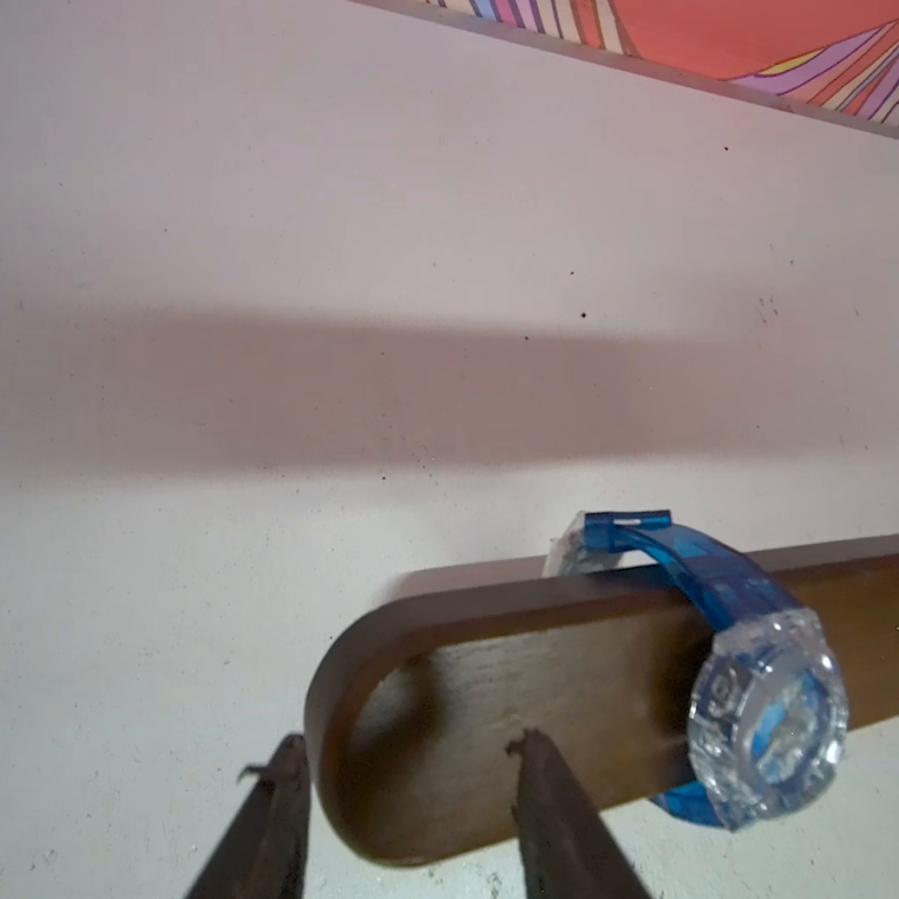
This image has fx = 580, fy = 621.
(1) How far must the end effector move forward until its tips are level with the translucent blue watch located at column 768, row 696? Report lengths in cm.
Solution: 1.8 centimetres
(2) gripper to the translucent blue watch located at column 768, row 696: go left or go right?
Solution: right
